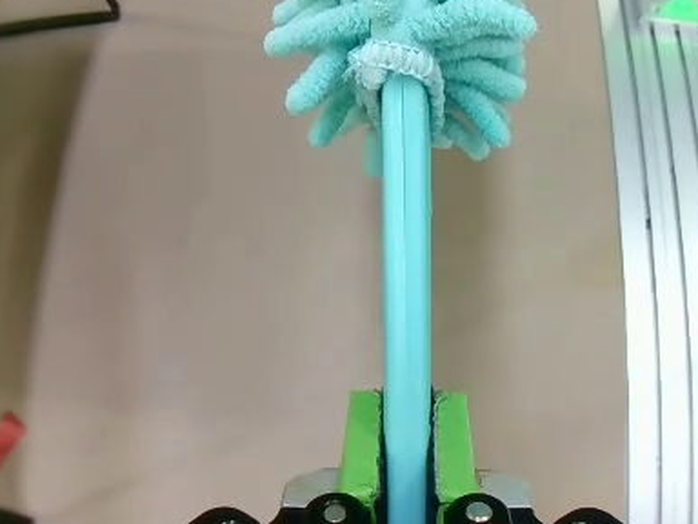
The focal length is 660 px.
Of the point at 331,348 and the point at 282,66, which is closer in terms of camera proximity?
the point at 331,348

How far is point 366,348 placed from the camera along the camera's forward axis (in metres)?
0.413

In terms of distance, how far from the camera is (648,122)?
592 mm

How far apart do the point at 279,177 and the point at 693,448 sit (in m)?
0.412

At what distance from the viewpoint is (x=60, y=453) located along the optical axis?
0.408 meters

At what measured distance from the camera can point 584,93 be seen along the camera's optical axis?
450mm

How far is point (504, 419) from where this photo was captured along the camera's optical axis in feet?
1.285

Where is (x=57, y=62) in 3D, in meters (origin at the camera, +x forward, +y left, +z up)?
(0.502, 0.248, 0.165)

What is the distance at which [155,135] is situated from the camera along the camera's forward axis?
0.471 metres

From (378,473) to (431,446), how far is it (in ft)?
0.045

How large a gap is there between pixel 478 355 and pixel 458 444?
0.285 metres

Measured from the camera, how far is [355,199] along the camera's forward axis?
0.442 m

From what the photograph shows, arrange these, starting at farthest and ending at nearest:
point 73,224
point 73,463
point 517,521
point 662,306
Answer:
point 662,306 > point 73,224 > point 73,463 > point 517,521

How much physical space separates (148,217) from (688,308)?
46.0 centimetres

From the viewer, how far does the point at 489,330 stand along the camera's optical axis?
40.8 centimetres

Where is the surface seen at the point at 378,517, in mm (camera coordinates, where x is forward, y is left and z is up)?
(122, -5, -50)

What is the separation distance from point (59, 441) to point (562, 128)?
413 mm

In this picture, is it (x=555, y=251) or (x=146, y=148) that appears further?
(x=146, y=148)

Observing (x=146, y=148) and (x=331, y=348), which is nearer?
(x=331, y=348)

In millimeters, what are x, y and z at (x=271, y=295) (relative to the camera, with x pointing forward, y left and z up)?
(428, 50, -22)

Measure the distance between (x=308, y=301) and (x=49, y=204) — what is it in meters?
0.214

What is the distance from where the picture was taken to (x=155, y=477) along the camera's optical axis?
1.310 feet

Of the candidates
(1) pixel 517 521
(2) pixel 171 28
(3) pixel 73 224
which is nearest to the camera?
(1) pixel 517 521
